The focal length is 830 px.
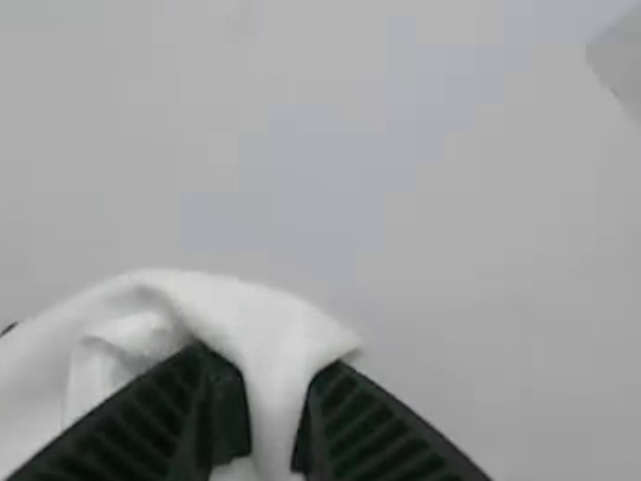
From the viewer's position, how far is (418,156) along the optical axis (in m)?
0.384

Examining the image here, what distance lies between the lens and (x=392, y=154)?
0.386m

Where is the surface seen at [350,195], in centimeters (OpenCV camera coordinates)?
(1.4, -2.2, 39.7)

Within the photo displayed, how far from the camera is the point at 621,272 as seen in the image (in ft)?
1.239

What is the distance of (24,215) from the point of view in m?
0.436

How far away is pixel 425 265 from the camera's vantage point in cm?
40.1

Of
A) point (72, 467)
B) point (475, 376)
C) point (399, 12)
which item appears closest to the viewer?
point (72, 467)

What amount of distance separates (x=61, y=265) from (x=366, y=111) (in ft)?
0.608

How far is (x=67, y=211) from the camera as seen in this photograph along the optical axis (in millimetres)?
432

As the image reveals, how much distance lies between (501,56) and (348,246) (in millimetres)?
115

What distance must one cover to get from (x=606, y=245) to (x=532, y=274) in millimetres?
35

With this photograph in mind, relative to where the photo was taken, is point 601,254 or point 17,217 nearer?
point 601,254

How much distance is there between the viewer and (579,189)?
0.374m

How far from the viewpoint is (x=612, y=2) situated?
35.4cm

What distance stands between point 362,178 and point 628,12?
137 mm

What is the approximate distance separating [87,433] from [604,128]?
0.314 meters

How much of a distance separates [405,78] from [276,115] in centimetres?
6.4

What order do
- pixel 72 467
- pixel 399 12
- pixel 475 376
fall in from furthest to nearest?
pixel 475 376 → pixel 399 12 → pixel 72 467

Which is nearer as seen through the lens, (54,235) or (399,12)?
(399,12)

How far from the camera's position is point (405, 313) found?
0.413 metres

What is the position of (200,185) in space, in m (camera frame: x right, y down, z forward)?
(-0.060, -0.027, 0.412)

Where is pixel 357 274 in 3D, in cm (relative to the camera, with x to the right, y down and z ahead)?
(1.8, 1.7, 41.1)
